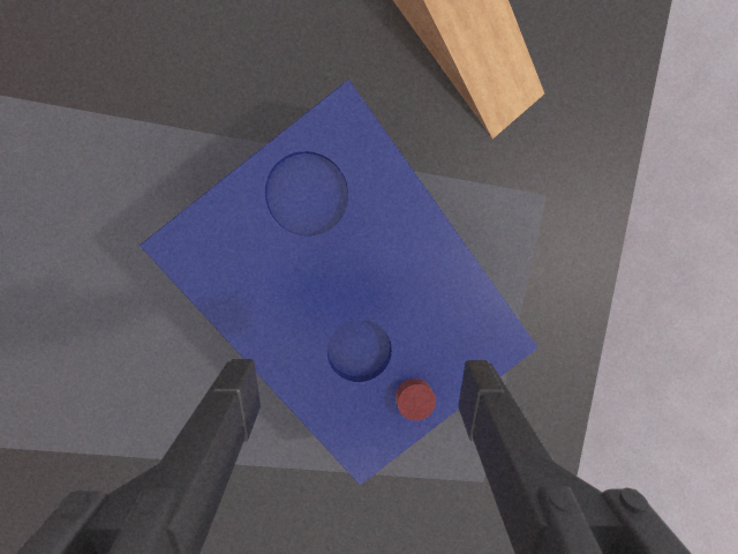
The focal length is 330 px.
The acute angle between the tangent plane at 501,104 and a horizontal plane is 17°.
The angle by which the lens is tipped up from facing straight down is 10°.
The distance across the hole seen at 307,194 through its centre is 2 inches.
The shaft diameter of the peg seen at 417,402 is 1 inch.
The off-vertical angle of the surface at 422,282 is 90°.
